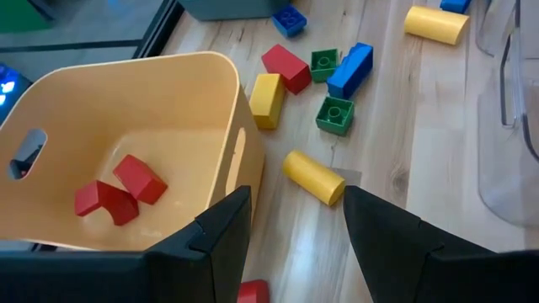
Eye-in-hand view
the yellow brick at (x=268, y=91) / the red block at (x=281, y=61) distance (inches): 1.8
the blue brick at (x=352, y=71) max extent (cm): 6.9
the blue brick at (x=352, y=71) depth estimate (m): 0.300
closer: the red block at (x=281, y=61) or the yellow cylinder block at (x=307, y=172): yellow cylinder block
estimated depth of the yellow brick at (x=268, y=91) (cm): 32.6
